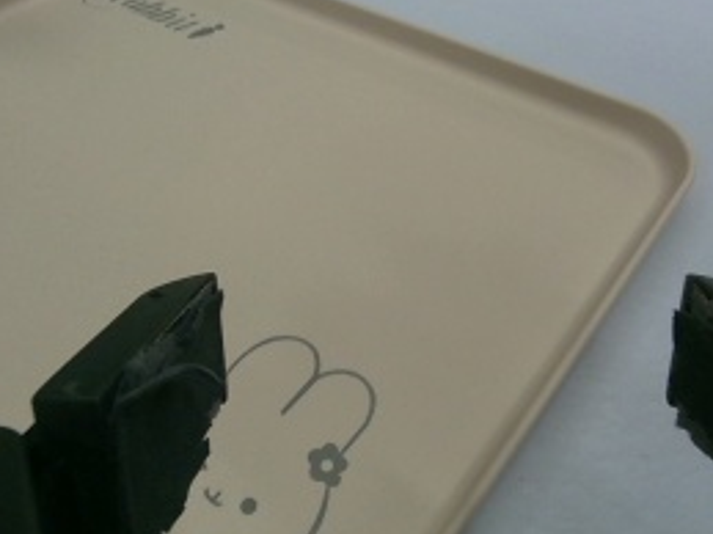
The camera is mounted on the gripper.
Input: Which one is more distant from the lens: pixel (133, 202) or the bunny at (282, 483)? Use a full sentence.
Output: Of pixel (133, 202) and the bunny at (282, 483), the one farther from the camera is pixel (133, 202).
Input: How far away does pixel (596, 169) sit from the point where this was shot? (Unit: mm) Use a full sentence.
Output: The range from the camera to pixel (596, 169) is 232 mm.
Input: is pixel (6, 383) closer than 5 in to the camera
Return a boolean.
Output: false
